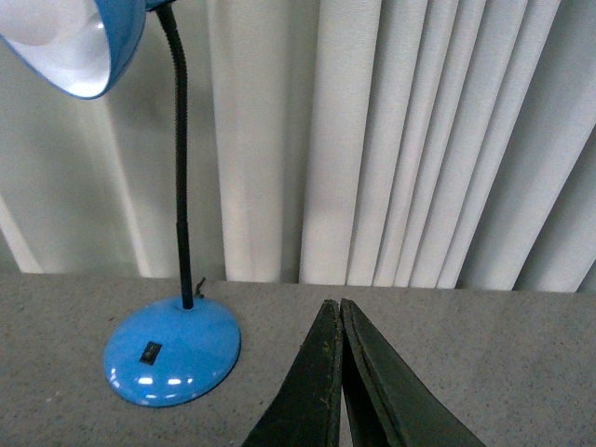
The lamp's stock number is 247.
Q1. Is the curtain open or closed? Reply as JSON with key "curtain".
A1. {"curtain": "closed"}

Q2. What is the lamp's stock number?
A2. It's 247.

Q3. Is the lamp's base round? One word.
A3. Yes

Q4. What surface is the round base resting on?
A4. It rests on a plain, dark greyish-brown flat surface.

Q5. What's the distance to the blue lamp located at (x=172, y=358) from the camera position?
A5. 0.358 meters

